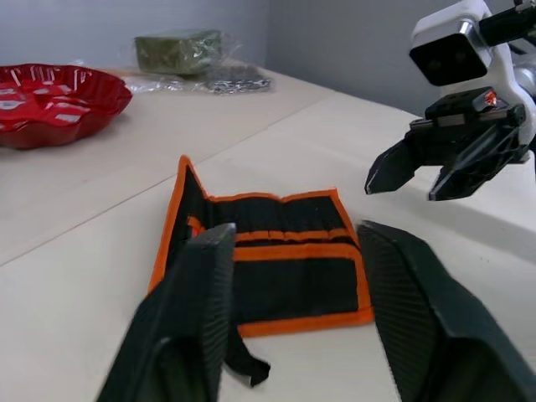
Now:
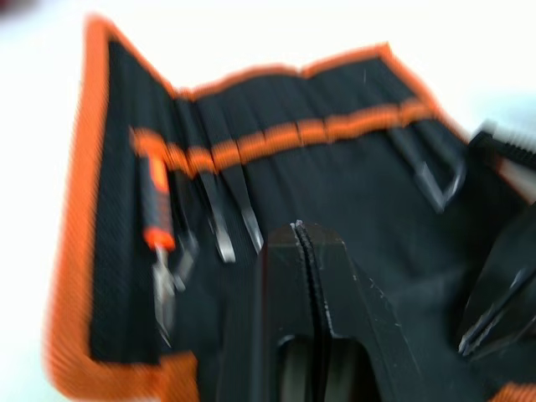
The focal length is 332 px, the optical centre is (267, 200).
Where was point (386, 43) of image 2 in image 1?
[335, 189]
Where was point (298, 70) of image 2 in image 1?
[280, 197]
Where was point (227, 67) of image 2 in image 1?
[235, 188]
